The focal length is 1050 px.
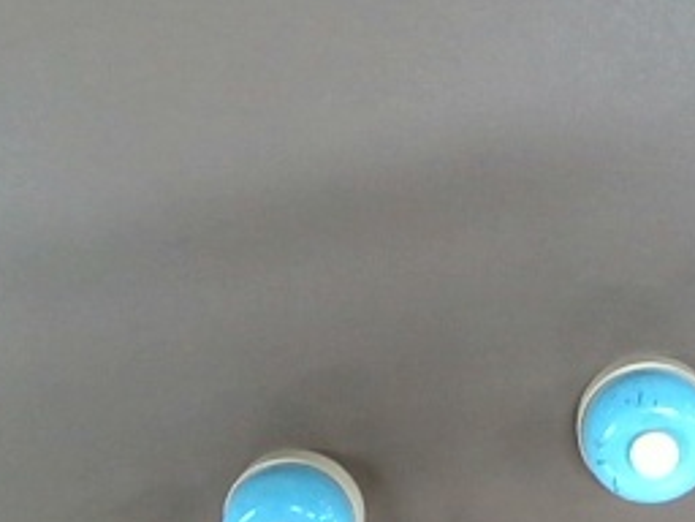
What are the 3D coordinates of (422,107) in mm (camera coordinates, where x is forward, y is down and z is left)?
(459, -66, -33)

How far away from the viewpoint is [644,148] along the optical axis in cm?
44.1

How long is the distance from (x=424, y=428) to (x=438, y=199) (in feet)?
0.344

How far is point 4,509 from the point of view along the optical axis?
1.736 feet

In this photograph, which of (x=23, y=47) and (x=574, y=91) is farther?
(x=23, y=47)

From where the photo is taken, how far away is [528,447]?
472 millimetres

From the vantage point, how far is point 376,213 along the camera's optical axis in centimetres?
47.0

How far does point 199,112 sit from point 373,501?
0.191 meters

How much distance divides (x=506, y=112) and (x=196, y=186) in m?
0.140

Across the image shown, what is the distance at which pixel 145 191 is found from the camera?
491 millimetres

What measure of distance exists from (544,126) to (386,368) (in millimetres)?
129

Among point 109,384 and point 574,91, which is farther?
point 109,384

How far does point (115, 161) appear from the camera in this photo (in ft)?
1.612

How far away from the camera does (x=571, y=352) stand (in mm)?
461

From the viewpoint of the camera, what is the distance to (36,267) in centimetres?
50.6

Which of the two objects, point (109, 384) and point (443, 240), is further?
point (109, 384)

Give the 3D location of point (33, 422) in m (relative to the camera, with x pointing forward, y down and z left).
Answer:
(0.519, 0.077, 0.145)

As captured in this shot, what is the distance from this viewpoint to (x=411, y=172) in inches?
18.27

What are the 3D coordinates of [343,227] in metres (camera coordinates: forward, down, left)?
(0.474, -0.015, 0.001)

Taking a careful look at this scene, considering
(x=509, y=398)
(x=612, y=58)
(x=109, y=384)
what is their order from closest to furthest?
(x=612, y=58), (x=509, y=398), (x=109, y=384)

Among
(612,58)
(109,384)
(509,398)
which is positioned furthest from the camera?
(109,384)

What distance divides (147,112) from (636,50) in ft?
0.698

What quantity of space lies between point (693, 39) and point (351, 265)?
0.177 m
